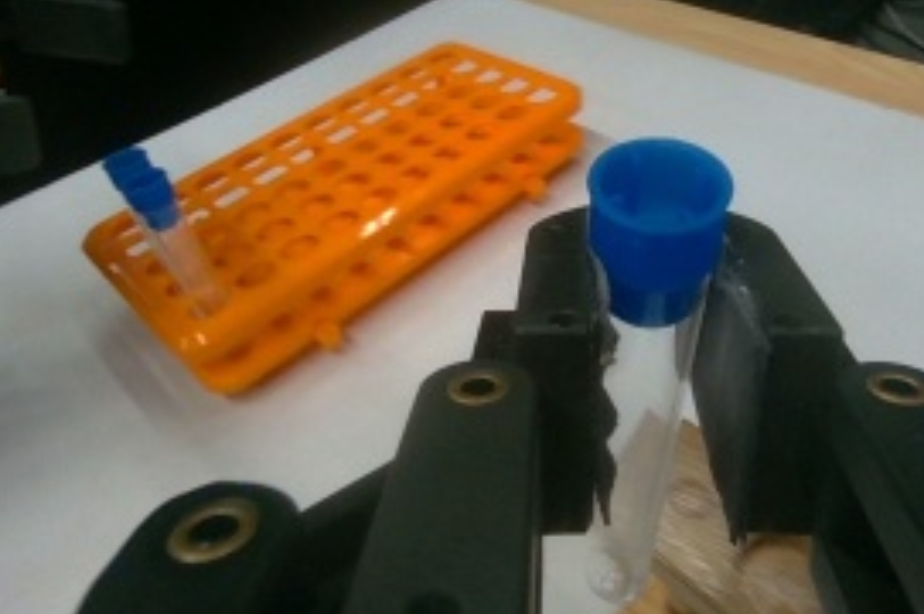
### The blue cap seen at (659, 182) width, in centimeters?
1.2 cm

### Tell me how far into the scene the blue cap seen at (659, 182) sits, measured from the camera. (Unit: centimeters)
7.5 cm

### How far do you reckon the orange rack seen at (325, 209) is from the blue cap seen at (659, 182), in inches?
12.0 in

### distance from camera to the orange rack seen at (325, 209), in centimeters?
35.4 cm

